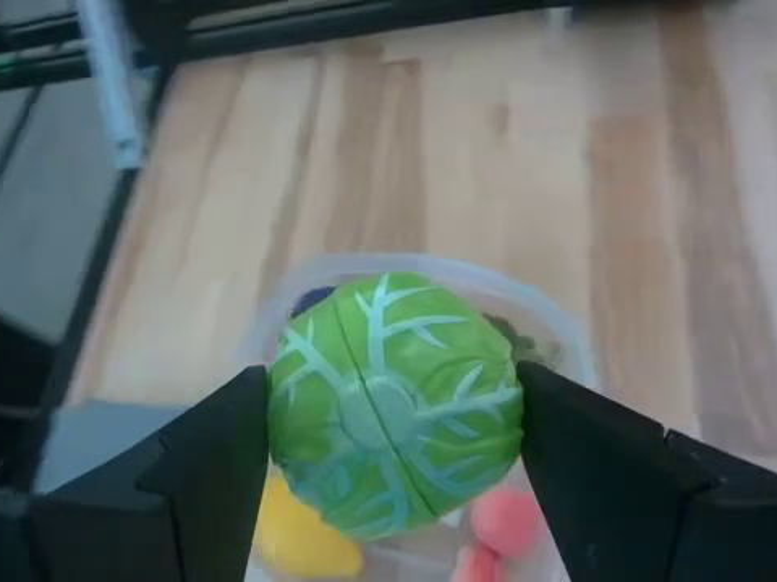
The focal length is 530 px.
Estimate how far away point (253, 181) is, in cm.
37.1
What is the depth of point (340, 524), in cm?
9.7
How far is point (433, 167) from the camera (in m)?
0.330
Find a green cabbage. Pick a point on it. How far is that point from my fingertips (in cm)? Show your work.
Where the fingertips would meet: at (393, 384), depth ≈ 10.9 cm
Green cabbage: at (392, 403), depth ≈ 8.8 cm
Forward = object depth − fingertip depth = 8.8 − 10.9 = -2.1 cm
Right of the fingertips ≈ -0.2 cm
Down from the fingertips ≈ 0.0 cm
Straight-line distance = √(forward² + right² + down²) = √((-2.1)² + (-0.2)² + 0.0²) = 2.1 cm
